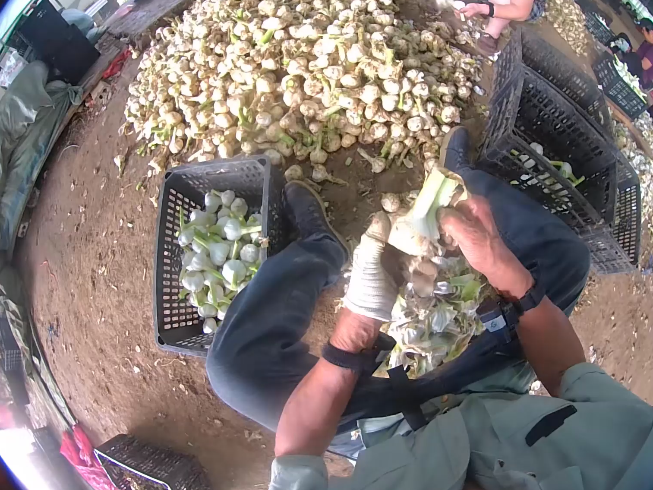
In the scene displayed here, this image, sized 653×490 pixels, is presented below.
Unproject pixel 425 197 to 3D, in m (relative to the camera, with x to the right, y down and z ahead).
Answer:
(0.109, -0.052, 0.275)

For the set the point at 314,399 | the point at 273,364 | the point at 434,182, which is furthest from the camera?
the point at 273,364

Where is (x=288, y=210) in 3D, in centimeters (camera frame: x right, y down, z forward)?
(-10.2, -9.1, 69.6)

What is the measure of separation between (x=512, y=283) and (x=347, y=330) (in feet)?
0.713

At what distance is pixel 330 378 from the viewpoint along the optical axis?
30.1cm

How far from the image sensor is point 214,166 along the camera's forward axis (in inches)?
22.54

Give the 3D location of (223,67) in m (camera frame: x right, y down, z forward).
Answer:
(-0.362, -0.595, 0.701)

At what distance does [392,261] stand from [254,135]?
0.624 meters

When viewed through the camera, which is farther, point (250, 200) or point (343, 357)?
point (250, 200)

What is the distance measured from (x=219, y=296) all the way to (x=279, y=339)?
31.9cm

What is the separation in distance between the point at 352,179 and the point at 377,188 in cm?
8.0

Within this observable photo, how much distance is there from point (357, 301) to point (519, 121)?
3.136 feet

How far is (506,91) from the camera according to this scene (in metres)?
0.594

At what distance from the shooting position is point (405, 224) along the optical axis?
0.273 m

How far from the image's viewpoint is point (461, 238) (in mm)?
272

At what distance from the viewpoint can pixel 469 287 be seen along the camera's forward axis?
62.6 centimetres

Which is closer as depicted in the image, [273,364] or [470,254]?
[470,254]

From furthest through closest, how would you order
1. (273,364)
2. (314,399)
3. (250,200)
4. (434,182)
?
(250,200)
(273,364)
(314,399)
(434,182)

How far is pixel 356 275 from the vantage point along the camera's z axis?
0.292m

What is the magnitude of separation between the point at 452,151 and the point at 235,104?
66.6 centimetres

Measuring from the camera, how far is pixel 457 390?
0.370m

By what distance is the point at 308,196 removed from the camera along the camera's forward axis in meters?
0.665

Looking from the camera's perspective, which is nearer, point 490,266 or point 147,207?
point 490,266
